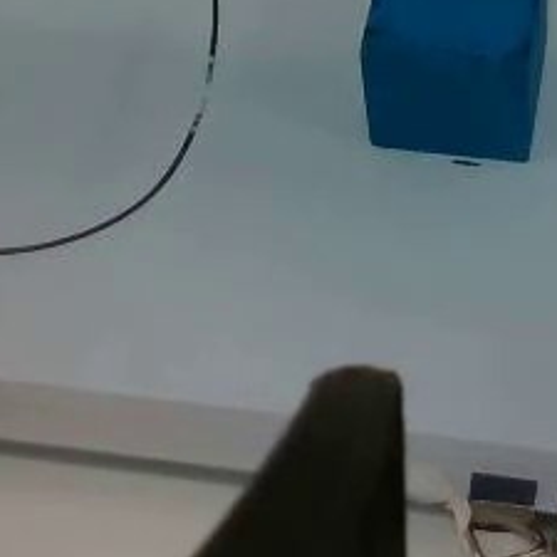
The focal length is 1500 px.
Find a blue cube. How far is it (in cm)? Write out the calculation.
Pixel: (456, 25)
Edges: (365, 38), (542, 53)
Apparent span = √((542 - 365)² + (53 - 38)²) = 178 px
True span ≈ 5.3 cm
Depth = focal length × true span / apparent span = 1500 × 5.3 / 178 = 44.7 cm
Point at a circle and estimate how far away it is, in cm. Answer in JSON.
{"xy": [6, 100], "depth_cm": 49.6}
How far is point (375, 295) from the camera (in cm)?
44.2
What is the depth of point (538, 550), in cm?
39.6
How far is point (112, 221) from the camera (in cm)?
46.4
